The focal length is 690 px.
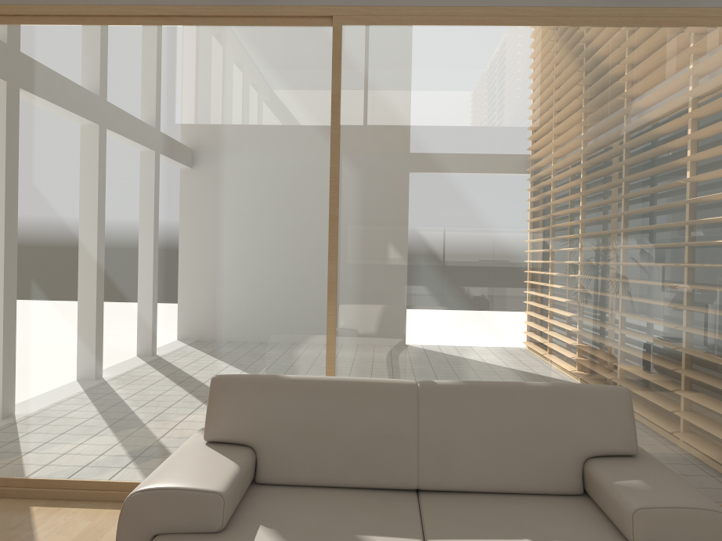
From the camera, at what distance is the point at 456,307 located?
3706 mm

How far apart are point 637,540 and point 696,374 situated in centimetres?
167

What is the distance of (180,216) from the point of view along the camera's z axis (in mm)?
3769

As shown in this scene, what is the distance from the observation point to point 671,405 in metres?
3.68

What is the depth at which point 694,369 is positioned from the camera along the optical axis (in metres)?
3.67

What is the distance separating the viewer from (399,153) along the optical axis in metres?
3.70

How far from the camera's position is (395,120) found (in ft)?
12.1

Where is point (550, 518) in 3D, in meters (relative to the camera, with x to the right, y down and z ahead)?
(0.69, 0.90, 2.53)

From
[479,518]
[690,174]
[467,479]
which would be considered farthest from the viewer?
[690,174]

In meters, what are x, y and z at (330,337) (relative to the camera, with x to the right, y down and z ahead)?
(-0.17, 0.36, 3.73)

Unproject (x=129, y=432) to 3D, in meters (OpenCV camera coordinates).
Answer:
(-1.27, 0.89, 3.80)

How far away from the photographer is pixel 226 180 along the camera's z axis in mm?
3758

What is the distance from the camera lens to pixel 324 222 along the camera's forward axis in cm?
375

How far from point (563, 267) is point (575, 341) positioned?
15.7 inches

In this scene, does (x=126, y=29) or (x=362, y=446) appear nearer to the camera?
(x=362, y=446)

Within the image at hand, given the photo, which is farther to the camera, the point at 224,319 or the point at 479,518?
the point at 224,319

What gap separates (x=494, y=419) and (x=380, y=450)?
48cm

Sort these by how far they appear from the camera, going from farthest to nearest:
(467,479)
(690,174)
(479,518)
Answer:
(690,174) → (467,479) → (479,518)

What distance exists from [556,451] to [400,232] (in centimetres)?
142

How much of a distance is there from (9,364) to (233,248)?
1.40 m

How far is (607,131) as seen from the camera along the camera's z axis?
3665mm

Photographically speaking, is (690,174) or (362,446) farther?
(690,174)

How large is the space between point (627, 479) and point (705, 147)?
197cm
